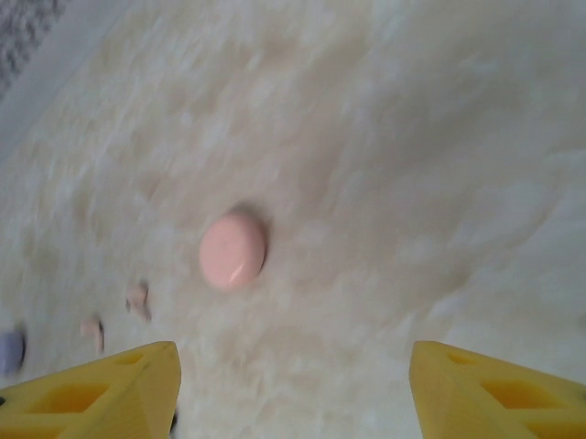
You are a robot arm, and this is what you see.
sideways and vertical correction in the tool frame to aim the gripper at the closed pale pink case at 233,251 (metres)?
left: 0.037, then down: 0.040

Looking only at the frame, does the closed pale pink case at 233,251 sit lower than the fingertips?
no

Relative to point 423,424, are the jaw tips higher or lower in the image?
higher

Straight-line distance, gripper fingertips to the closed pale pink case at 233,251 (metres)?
0.136

